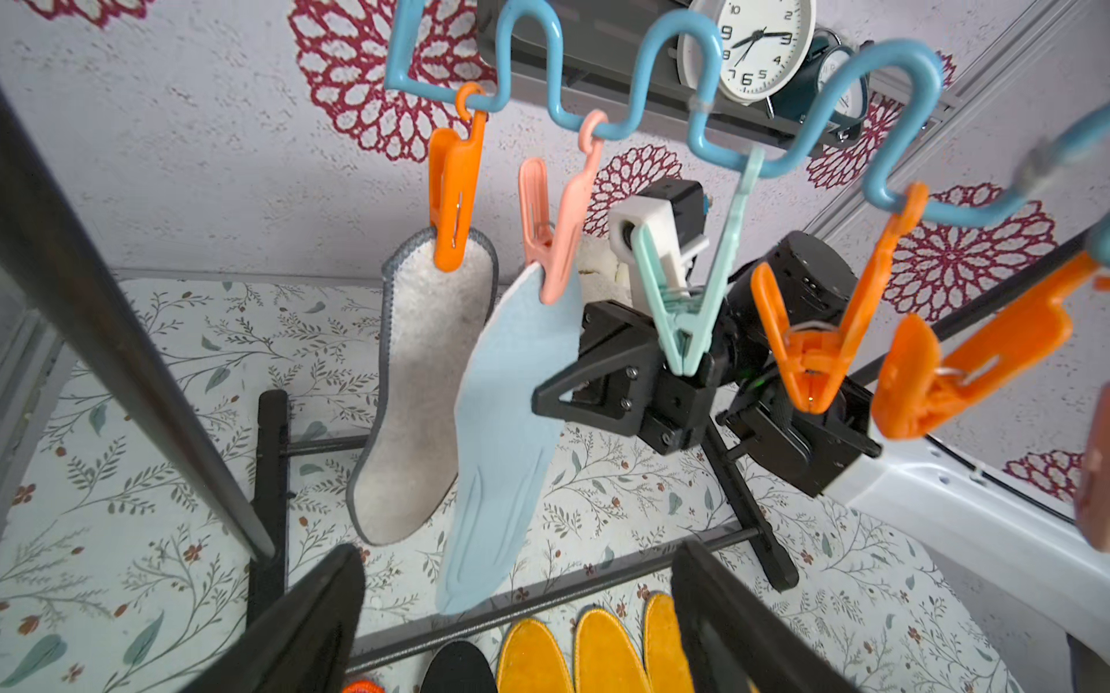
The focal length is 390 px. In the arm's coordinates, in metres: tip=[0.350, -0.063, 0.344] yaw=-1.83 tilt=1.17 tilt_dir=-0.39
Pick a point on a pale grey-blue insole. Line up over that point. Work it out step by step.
Pale grey-blue insole: pixel (504, 449)
Going straight down, the gripper lands at: (416, 646)
Error right in the picture: about 0.016 m
Error up in the picture: about 0.073 m
Picture right, in the arm's axes = (cos(yaw), sin(yaw)) = (cos(-1.83), sin(-1.83)) = (-0.256, -0.967)
Picture up, in the arm's axes = (-sin(yaw), cos(yaw)) = (0.967, -0.256)
Move = error right * picture right + error up * picture up = 0.016 * (-0.256, -0.967) + 0.073 * (0.967, -0.256) = (0.066, -0.034) m
Target = tip + move = (0.350, -0.063) + (0.066, -0.034) = (0.416, -0.097) m
Length of the move = sqrt(0.066^2 + (-0.034)^2) = 0.074 m
Already lined up (within 0.02 m)? 0.074 >= 0.02, so no
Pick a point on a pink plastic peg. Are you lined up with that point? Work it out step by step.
Pink plastic peg: pixel (559, 241)
Going straight down, the gripper lands at: (416, 646)
Error right in the picture: about 0.014 m
Error up in the picture: about 0.123 m
Picture right, in the arm's axes = (cos(yaw), sin(yaw)) = (cos(-1.83), sin(-1.83)) = (-0.256, -0.967)
Picture up, in the arm's axes = (-sin(yaw), cos(yaw)) = (0.967, -0.256)
Move = error right * picture right + error up * picture up = 0.014 * (-0.256, -0.967) + 0.123 * (0.967, -0.256) = (0.115, -0.045) m
Target = tip + move = (0.350, -0.063) + (0.115, -0.045) = (0.465, -0.108) m
Length of the move = sqrt(0.115^2 + (-0.045)^2) = 0.123 m
Lined up (within 0.02 m)? 0.123 >= 0.02, so no
